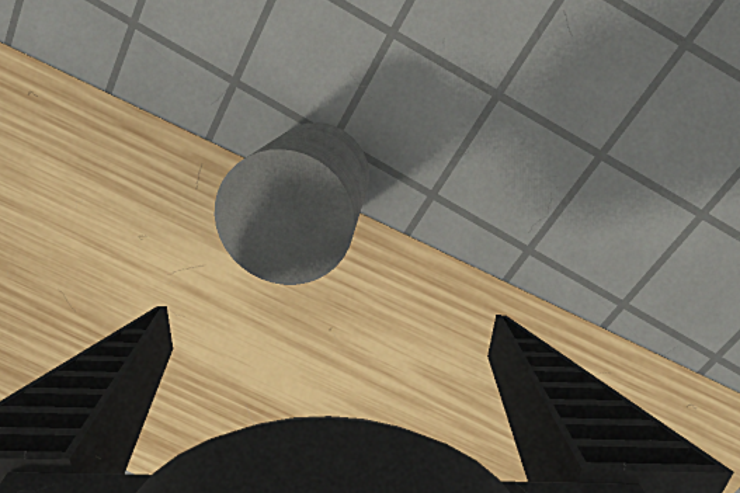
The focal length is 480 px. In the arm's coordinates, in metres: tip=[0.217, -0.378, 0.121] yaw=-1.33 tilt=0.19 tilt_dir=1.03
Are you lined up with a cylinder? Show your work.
Cylinder: pixel (294, 204)
Spot straight below the gripper: (358, 235)
Error right in the picture ≈ -0.016 m
Error up in the picture ≈ 0.034 m
Picture right, in the arm's axes = (cos(yaw), sin(yaw)) = (cos(-1.33), sin(-1.33)) = (0.238, -0.971)
Picture up, in the arm's axes = (-sin(yaw), cos(yaw)) = (0.971, 0.238)
Move = error right * picture right + error up * picture up = -0.016 * (0.238, -0.971) + 0.034 * (0.971, 0.238) = (0.029, 0.024) m
Target = tip + move = (0.217, -0.378) + (0.029, 0.024) = (0.246, -0.354) m
Distance to move = sqrt(0.029^2 + 0.024^2) = 0.038 m
Lined up (within 0.02 m)? 0.038 >= 0.02, so no
